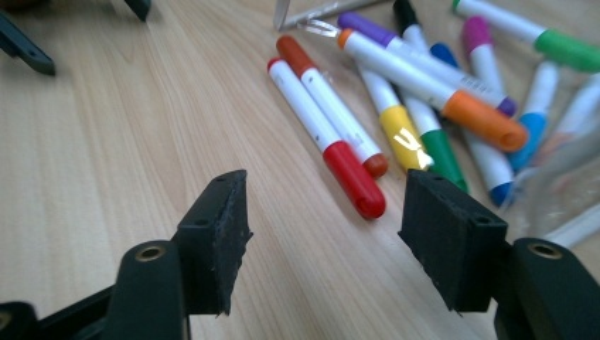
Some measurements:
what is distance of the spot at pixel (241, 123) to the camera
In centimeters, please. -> The camera is 20.3 cm from the spot at pixel (241, 123).
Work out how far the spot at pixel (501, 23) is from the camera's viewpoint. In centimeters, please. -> Roughly 25.0 cm from the viewpoint.
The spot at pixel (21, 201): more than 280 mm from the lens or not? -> No.
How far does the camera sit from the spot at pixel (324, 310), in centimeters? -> The spot at pixel (324, 310) sits about 14.3 cm away.
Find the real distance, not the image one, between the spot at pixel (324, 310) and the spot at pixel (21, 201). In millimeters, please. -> Close to 173 mm.
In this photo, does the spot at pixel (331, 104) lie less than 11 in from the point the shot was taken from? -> Yes.
